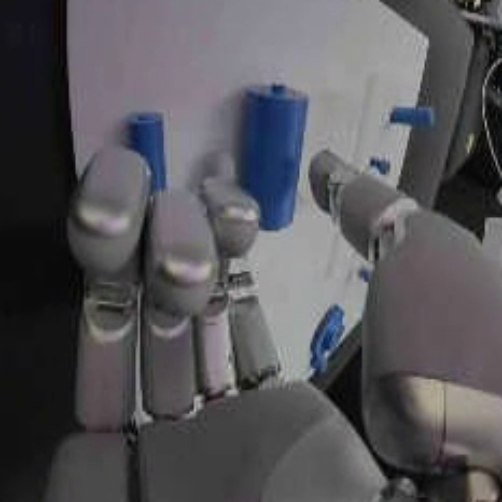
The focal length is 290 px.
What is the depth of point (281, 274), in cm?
23.7
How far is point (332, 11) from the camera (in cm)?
17.6
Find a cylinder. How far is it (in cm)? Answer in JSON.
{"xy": [272, 115], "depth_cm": 13.8}
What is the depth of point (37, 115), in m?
0.083
